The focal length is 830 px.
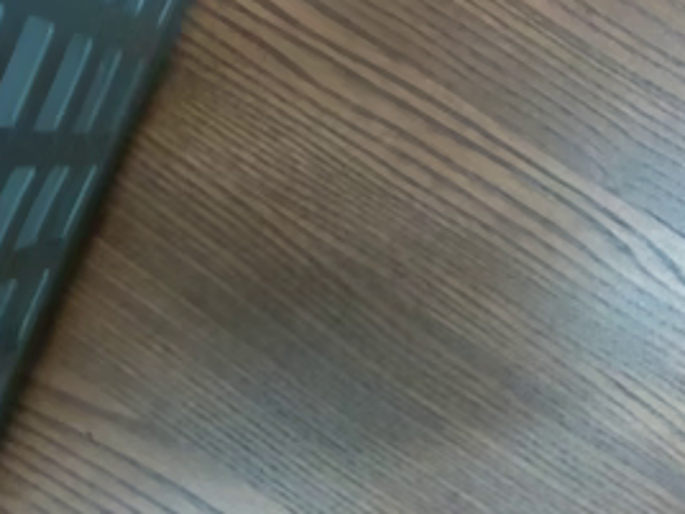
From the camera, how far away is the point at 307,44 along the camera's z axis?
11.77 inches

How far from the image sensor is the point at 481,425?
297 mm

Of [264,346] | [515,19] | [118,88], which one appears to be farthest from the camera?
[264,346]

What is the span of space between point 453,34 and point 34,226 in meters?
0.15

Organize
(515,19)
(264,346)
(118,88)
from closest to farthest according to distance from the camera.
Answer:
(118,88)
(515,19)
(264,346)

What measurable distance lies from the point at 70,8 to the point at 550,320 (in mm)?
182

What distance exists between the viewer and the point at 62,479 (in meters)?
0.33

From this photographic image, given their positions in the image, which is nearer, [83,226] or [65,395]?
[83,226]

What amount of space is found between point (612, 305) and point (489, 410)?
58mm

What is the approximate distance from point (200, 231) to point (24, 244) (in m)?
0.08

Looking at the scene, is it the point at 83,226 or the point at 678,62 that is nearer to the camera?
the point at 678,62

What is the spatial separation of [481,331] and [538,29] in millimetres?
108

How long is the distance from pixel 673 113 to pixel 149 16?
17.5cm

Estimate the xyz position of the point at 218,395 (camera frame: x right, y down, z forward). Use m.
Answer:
(-0.045, 0.051, 0.314)

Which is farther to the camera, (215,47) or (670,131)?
(215,47)

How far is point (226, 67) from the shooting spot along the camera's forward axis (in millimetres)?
305

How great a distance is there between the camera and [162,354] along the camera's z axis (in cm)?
31.6

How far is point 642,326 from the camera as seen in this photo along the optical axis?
0.932 ft

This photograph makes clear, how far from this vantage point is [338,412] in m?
0.31

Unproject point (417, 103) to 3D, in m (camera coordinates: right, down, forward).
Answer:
(0.027, -0.054, 0.293)

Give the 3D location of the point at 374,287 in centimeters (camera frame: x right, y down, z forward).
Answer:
(1.2, 1.1, 30.0)

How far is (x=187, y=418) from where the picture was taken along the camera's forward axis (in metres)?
0.32

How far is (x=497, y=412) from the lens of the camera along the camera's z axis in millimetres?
295
